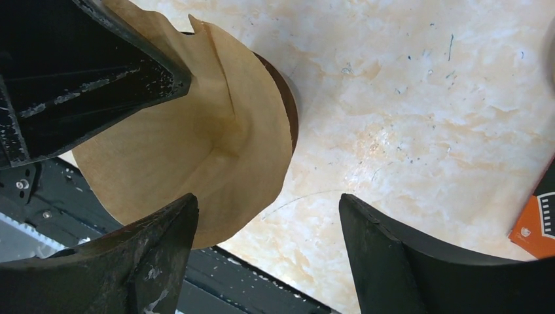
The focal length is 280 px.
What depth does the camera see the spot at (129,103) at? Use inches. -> 5.0 inches
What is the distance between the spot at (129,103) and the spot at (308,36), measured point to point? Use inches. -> 8.6 inches
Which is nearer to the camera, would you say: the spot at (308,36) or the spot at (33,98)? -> The spot at (33,98)
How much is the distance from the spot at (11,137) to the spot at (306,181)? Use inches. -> 10.8 inches
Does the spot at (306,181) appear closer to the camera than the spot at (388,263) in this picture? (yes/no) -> No
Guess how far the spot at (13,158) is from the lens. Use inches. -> 3.7 inches
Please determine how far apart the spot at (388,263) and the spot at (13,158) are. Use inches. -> 5.0 inches
